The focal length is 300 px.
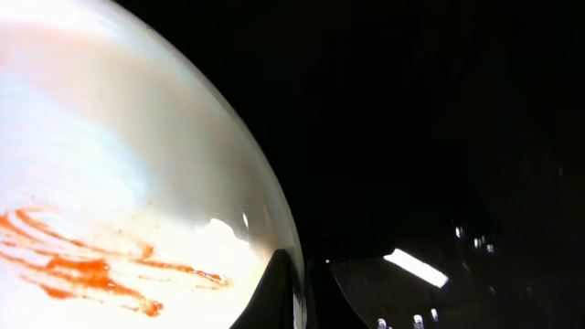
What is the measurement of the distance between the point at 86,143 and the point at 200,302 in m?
0.07

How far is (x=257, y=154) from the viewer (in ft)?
0.31

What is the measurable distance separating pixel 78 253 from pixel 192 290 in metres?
0.05

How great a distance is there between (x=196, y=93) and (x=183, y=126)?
11 millimetres

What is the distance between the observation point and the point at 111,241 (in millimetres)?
109

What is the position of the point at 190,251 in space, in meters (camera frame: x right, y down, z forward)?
(-0.035, 0.032, 0.105)

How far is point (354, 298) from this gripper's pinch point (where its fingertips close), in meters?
0.03

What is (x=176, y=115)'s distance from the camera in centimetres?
9.1

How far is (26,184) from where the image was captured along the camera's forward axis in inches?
3.99

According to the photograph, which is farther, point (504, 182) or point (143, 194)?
point (143, 194)

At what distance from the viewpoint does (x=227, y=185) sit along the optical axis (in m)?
0.10

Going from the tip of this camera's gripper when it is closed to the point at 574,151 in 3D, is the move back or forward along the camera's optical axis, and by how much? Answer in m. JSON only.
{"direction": "back", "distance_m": 0.021}

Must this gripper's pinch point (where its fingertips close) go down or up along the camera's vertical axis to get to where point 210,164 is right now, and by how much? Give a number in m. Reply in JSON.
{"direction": "up", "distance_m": 0.034}

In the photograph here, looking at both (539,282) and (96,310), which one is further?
(96,310)

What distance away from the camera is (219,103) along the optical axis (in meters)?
0.09

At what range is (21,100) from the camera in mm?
92

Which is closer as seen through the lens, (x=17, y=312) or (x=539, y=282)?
(x=539, y=282)

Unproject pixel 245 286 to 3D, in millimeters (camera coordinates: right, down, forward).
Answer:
(-16, 44, 107)

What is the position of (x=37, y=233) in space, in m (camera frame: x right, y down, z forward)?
(-0.093, 0.026, 0.108)

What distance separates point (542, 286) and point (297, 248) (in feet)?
0.24

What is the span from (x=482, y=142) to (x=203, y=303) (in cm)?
10.7

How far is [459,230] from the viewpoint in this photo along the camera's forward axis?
0.287ft

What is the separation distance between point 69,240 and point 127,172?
0.129 feet

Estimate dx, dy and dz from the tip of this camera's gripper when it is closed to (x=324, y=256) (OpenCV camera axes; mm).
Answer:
(12, -4, 4)

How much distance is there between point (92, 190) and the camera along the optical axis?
0.335ft
